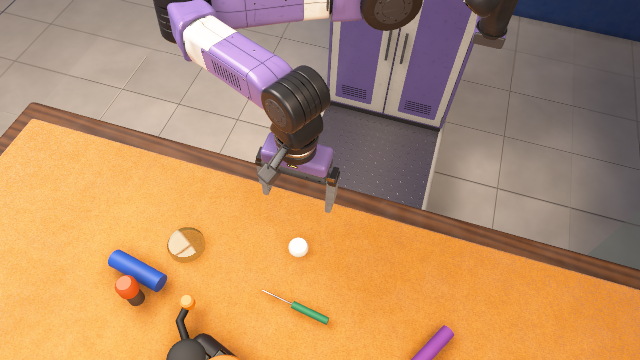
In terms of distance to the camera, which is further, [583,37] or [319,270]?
[583,37]

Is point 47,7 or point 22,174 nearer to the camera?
point 22,174

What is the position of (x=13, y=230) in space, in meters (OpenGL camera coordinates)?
(-0.683, -0.113, -1.069)

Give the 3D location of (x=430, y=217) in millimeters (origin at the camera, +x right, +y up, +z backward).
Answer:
(264, -90, -1146)

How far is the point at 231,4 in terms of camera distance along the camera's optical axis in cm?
84.1

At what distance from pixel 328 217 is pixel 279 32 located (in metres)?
1.719

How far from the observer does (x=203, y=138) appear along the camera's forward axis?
2.163m

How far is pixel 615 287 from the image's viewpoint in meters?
1.031

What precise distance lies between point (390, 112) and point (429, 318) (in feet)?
3.673

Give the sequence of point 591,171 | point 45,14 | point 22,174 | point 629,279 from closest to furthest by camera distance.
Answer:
point 629,279, point 22,174, point 591,171, point 45,14

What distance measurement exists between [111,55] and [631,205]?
2524 mm

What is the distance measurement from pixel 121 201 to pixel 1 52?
6.174 ft

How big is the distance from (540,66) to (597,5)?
1.492 ft

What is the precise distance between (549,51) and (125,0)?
2.329 meters

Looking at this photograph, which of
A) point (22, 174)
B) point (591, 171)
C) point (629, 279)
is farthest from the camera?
point (591, 171)

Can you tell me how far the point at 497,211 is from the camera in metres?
1.994

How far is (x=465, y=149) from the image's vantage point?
216.7cm

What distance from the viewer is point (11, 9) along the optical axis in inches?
102.90

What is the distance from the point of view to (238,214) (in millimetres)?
1105

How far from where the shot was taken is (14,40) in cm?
248.1

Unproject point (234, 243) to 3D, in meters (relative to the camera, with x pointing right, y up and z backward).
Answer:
(-0.190, -0.141, -1.065)

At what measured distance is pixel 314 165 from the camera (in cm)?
75.6

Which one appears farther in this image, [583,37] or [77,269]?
[583,37]
